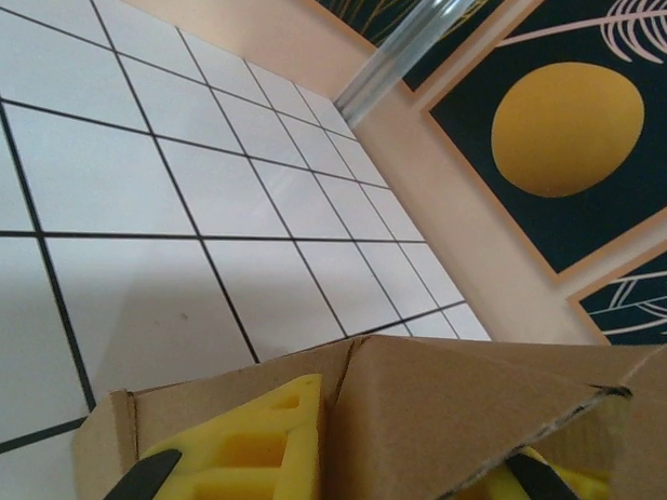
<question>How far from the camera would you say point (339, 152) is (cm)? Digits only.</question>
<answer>60.0</answer>
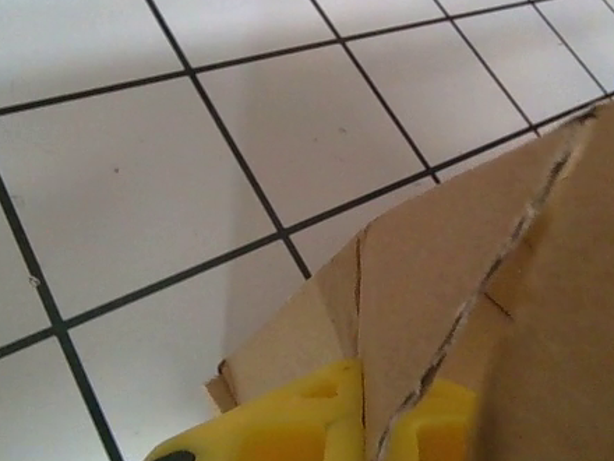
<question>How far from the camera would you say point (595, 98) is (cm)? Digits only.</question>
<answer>39.5</answer>
